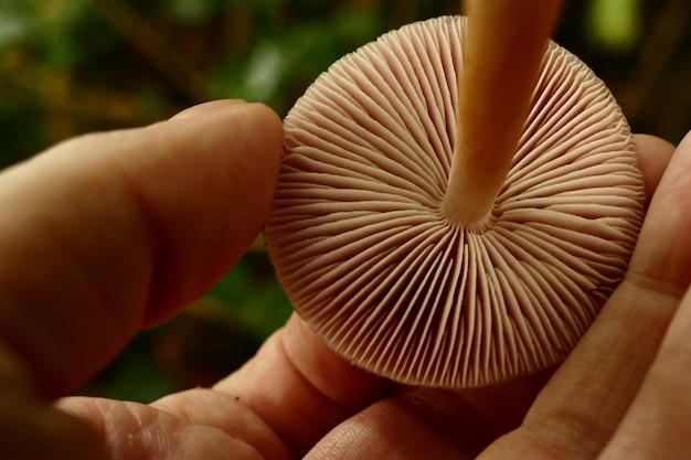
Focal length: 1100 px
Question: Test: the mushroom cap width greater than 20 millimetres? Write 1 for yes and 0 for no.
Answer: 1

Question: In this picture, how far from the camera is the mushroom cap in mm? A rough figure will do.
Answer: Somewhere near 148 millimetres.

